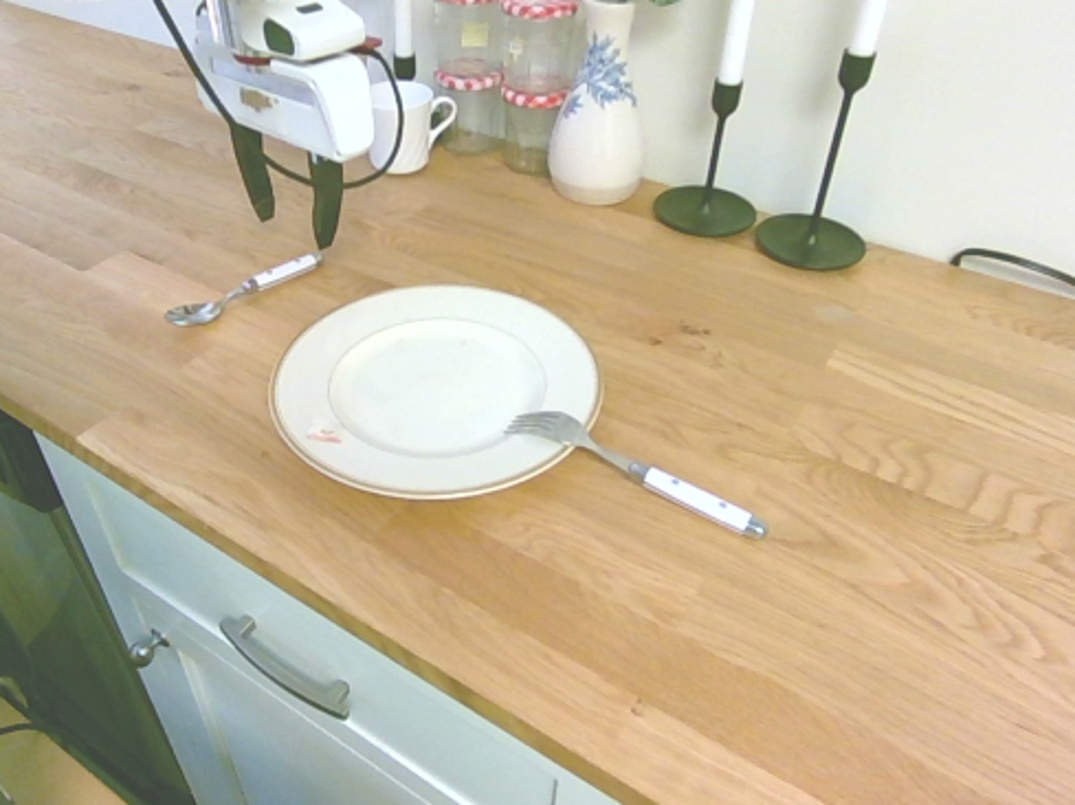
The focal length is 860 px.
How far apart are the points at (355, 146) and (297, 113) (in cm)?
5.5
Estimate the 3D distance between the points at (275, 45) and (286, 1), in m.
0.04
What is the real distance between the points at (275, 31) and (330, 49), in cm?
4.1
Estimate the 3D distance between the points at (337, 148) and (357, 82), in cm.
5.2
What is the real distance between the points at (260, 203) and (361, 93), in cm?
18.8
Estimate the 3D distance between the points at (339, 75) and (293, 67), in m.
0.04
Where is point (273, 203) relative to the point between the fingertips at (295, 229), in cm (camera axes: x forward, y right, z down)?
1.9, -2.5, -2.8
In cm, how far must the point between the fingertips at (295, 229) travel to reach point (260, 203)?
4.4
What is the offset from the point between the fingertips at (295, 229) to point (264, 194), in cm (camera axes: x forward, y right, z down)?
0.7, -3.0, -3.4
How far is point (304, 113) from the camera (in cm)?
68.0
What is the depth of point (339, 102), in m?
0.65
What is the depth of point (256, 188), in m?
0.79
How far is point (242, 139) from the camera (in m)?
0.77
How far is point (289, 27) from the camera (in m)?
0.63
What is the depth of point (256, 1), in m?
0.64
